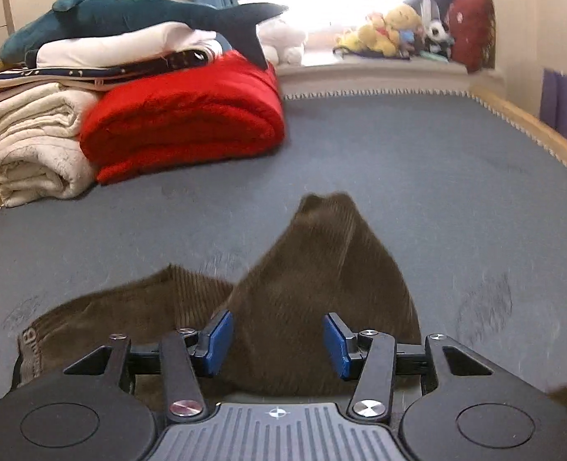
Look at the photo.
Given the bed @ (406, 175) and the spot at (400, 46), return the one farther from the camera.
the spot at (400, 46)
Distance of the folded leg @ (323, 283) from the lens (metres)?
approximately 0.380 m
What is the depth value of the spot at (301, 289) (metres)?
approximately 0.376 m
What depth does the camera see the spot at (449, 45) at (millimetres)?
approximately 1086 mm
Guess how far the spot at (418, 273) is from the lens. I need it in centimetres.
approximately 39.3 cm
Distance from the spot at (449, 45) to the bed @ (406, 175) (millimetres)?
approximately 1026 mm
